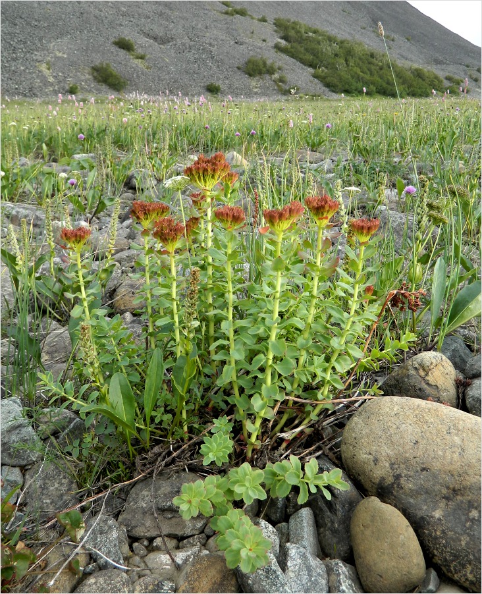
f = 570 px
In the real world, the longest dimension of the thick green stem seen at x=270, y=350 is about 23 cm.
The rhodiola rosea plant is roughly 35 cm across.
In this image, the depth of the thick green stem seen at x=270, y=350 is roughly 57 cm.
